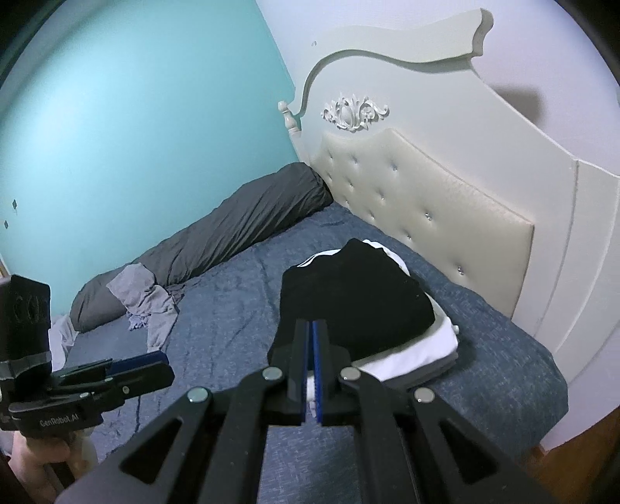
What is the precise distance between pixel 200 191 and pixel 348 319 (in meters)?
1.254

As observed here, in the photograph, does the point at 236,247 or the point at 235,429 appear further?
the point at 236,247

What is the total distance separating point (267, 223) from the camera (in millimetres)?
1034

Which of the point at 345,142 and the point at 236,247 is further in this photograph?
the point at 236,247

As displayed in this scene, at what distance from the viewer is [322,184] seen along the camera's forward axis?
102.7cm

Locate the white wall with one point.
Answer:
(519,97)

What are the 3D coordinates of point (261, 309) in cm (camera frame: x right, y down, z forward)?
(-14.7, 13.1, 71.9)

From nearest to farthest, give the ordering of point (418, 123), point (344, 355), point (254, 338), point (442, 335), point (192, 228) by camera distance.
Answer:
point (344, 355) < point (442, 335) < point (418, 123) < point (254, 338) < point (192, 228)

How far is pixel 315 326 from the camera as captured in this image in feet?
0.355

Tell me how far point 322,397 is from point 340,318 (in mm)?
219

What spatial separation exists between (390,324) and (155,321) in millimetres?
979

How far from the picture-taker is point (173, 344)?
0.721m

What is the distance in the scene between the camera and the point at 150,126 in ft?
3.105

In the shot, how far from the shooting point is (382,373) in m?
0.275

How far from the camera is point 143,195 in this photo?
111.4cm

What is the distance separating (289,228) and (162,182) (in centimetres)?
81.4

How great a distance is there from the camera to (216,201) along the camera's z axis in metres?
1.268

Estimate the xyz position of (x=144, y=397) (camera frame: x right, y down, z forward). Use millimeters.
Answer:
(-528, 420, 543)
